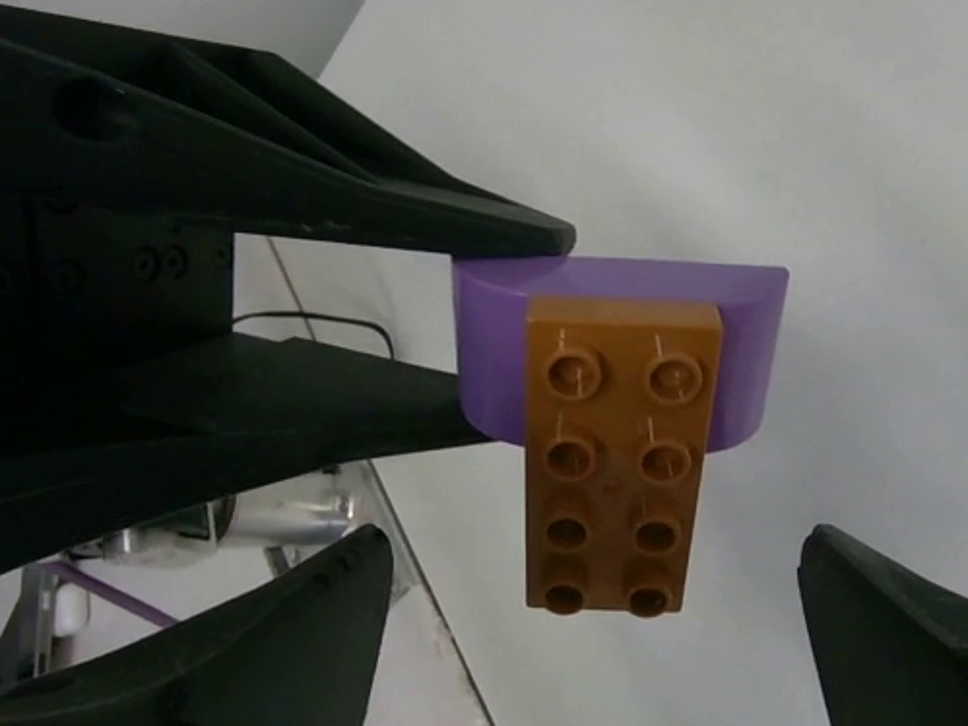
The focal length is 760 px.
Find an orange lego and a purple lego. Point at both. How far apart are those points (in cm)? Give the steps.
Orange lego: pixel (619, 369), depth ≈ 11.6 cm
Purple lego: pixel (493, 292), depth ≈ 12.4 cm
Difference across the image ≈ 2.4 cm
Depth difference = 12.4 − 11.6 = 0.8 cm
Distance = √(difference across the image² + depth difference²) = √(2.4² + 0.8²) = 2.5 cm
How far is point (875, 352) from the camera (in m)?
0.304
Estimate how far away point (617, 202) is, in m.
0.386
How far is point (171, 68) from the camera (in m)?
0.121
